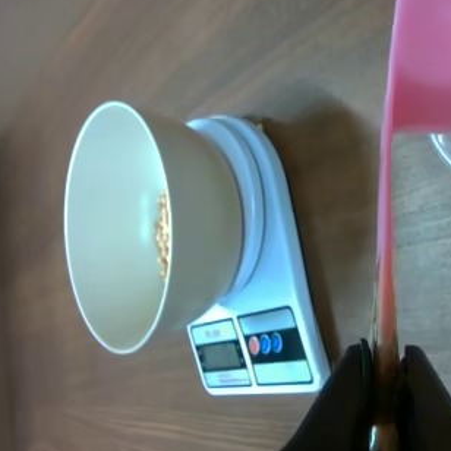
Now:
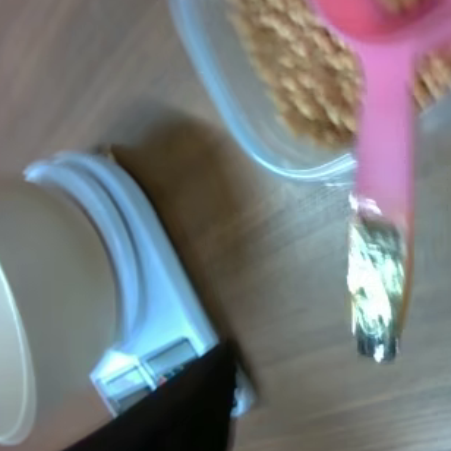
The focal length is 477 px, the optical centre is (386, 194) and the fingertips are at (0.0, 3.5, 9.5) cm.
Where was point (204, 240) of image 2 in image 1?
[326, 221]
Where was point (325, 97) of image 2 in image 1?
out of view
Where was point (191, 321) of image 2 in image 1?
[297, 292]
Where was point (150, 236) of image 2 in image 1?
[279, 204]
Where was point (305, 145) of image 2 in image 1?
out of view
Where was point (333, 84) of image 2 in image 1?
out of view
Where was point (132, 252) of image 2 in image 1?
[262, 214]
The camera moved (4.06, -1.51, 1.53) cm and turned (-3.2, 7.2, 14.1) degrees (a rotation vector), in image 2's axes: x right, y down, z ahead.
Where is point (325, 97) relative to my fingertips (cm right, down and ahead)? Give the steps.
Same point in image 1: out of view, so can't triangulate
Depth ≈ 17.9 cm
Right of the camera = (x - centre x) * depth / focal length = (325 - 386) * 17.9 / 477 = -2.3 cm
Down from the camera = (y - centre y) * depth / focal length = (97 - 194) * 17.9 / 477 = -3.6 cm
From the fingertips = (right, down, depth) - fingertips = (-2.3, -3.6, 17.9) - (0.0, 3.5, 9.5) = (-2.3, -7.1, 8.4) cm
Between the fingers? no
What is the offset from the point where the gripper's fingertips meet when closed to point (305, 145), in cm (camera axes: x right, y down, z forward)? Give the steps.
Same point in image 1: out of view, so can't triangulate
Depth ≈ 17.4 cm
Right of the camera = (x - centre x) * depth / focal length = (305 - 386) * 17.4 / 477 = -3.0 cm
Down from the camera = (y - centre y) * depth / focal length = (145 - 194) * 17.4 / 477 = -1.8 cm
From the fingertips = (right, down, depth) - fingertips = (-3.0, -1.8, 17.4) - (0.0, 3.5, 9.5) = (-3.0, -5.3, 7.9) cm
Between the fingers? no
